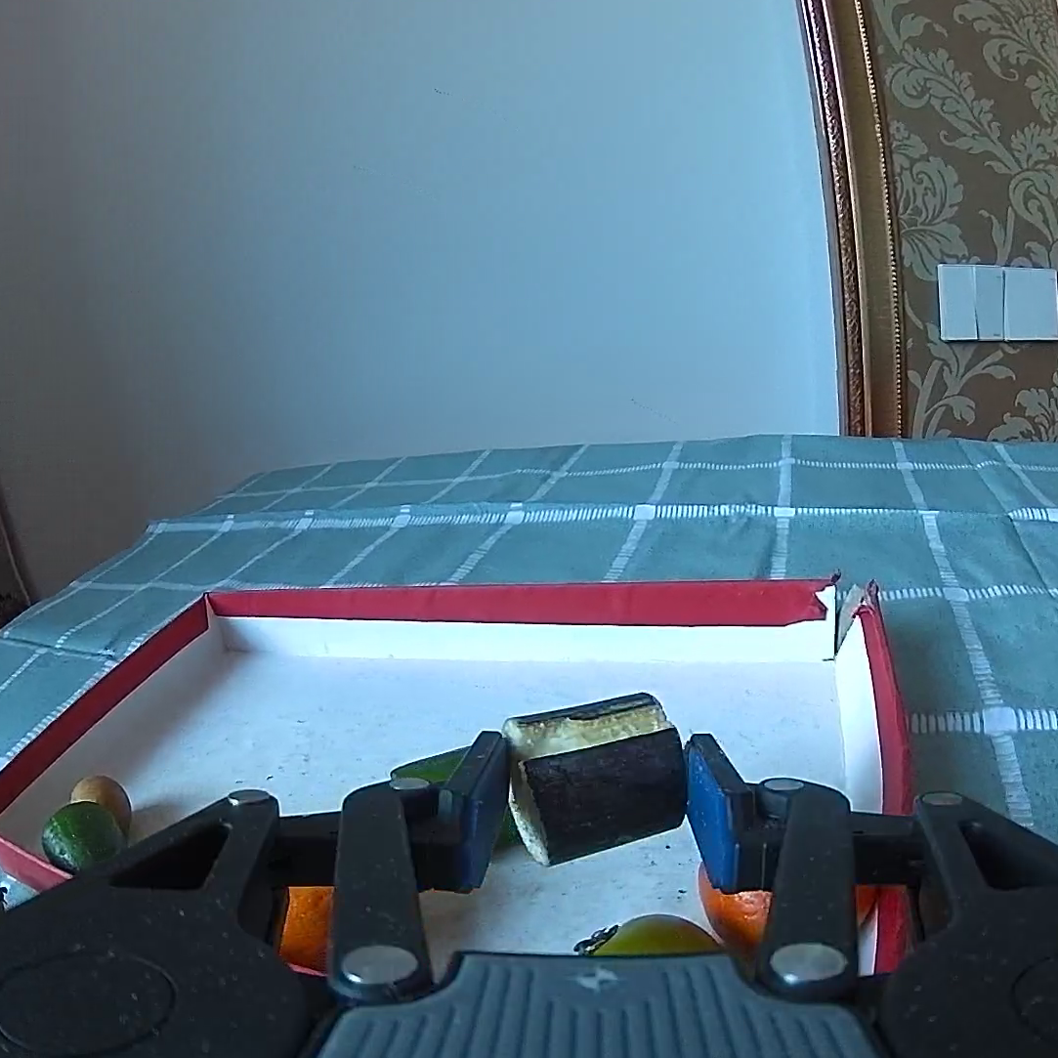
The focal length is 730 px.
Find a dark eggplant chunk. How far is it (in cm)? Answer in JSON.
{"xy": [603, 789], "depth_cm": 12.4}
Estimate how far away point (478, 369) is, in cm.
83.3
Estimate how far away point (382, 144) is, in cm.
72.7
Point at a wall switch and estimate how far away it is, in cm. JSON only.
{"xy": [994, 303], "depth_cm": 71.7}
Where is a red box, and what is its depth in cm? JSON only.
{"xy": [505, 599], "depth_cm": 31.6}
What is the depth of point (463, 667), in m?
0.314
